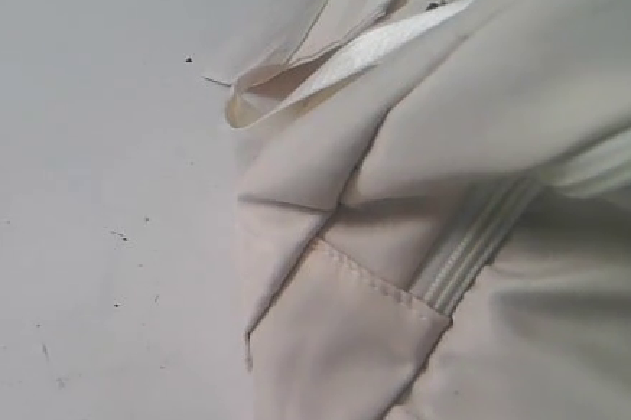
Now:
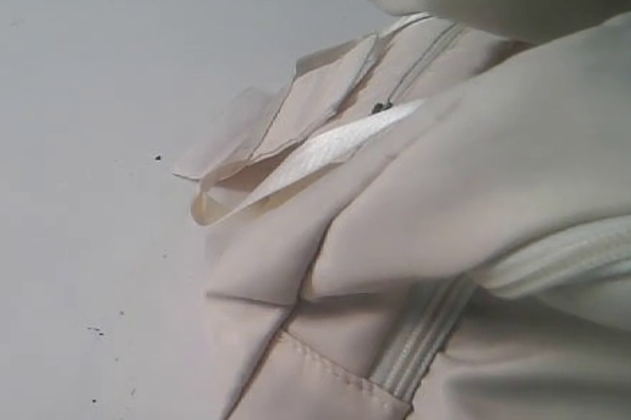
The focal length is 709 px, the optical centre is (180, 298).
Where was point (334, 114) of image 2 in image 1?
[382, 15]
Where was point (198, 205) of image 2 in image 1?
[232, 108]
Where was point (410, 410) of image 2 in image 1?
[450, 324]
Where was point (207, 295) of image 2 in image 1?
[239, 198]
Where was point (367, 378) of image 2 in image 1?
[406, 290]
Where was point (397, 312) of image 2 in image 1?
[446, 219]
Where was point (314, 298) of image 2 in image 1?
[356, 202]
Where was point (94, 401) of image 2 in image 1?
[116, 306]
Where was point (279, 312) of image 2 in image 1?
[316, 218]
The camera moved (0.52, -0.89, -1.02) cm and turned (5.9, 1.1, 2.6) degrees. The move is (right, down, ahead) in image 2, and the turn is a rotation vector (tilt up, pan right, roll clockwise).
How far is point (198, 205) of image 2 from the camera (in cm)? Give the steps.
Same point in image 1: (232, 108)
Lens distortion: small
Without the rotation = (232, 108) rotated by (-5.9, -1.1, -2.6) degrees = (211, 183)
Disparity in y = 183 - 205 = -22 px
Pixels from centre = 183 - 298 = -115 px
Depth = (focal length · move down - pixels from centre · move ahead) / disparity = (709 · (-0.89) - (-115) · (-1.02)) / (-22) = (-631.01 - 117.3) / (-22) = -748.31 / (-22) = 34.0 cm
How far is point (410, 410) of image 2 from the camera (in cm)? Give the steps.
Same point in image 1: (450, 324)
Lens distortion: small
Without the rotation = (450, 324) rotated by (-5.9, -1.1, -2.6) degrees = (439, 385)
Disparity in x = 439 - 410 = 29 px
Pixels from centre = 439 - 180 = 259 px
Depth = (focal length · move right - pixels from centre · move ahead) / disparity = (709 · 0.52 - 259 · (-1.02)) / 29 = (368.68 - (-264.18)) / 29 = 632.86 / 29 = 21.8 cm
